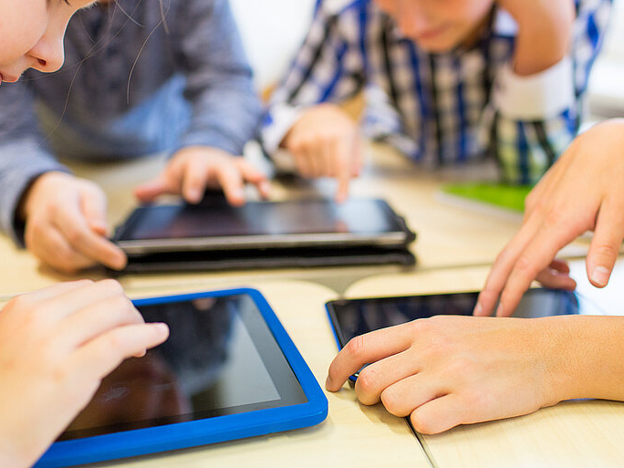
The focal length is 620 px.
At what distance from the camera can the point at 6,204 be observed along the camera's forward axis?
0.68m

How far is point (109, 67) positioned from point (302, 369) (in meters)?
0.68

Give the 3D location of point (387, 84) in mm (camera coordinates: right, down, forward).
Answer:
(134, -266, 1100)

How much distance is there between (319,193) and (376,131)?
362 mm

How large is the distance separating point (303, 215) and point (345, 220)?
2.0 inches

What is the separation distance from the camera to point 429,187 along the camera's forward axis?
2.97ft

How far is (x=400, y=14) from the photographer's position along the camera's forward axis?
81 cm

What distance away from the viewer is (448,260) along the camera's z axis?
0.64 meters

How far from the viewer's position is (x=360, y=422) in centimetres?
38

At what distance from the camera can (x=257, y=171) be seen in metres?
0.82

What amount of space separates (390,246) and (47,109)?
23.5 inches

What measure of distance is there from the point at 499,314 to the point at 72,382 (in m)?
0.31

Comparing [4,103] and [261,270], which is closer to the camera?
[261,270]

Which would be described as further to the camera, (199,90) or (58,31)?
(199,90)

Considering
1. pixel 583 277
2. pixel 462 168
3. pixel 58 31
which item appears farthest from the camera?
pixel 462 168

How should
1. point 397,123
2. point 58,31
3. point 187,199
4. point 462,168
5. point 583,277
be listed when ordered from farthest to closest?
point 397,123 > point 462,168 > point 187,199 > point 583,277 > point 58,31

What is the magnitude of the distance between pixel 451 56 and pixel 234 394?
80 centimetres

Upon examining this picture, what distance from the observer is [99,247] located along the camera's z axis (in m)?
0.59

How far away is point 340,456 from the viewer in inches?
13.7

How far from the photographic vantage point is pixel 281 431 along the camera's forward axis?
0.37 meters

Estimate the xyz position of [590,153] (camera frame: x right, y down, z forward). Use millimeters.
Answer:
(243, -70, 536)

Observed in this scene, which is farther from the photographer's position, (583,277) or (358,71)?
(358,71)

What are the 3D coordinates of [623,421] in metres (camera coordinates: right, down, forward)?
(0.19, 0.11, 0.37)
